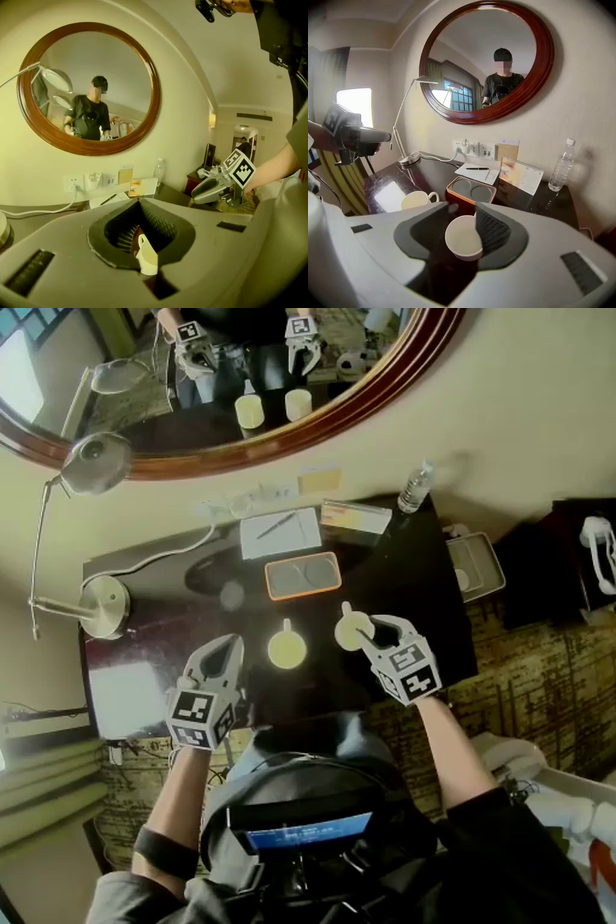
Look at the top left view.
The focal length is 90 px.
Q: how about the spot at pixel (201, 189), is it farther than 47 centimeters from the camera
Answer yes or no.
A: No
Q: What's the distance to the spot at pixel (89, 133) from the camera position in centimeters? Just the number.
A: 32.3
Q: Is the spot at pixel (203, 85) in excess of 360 centimeters from the lens? Answer yes or no.
A: No
Q: At what distance from the camera does the spot at pixel (137, 203) appear in centimeters? Just the number.
A: 9.9
Q: Which one is more in the foreground, the spot at pixel (137, 120) or the spot at pixel (166, 150)?
A: spot at pixel (137, 120)
Q: Tell me the distance between the spot at pixel (89, 133) and the spot at pixel (203, 85). Give it in centimeters. Just the number.
A: 218.6
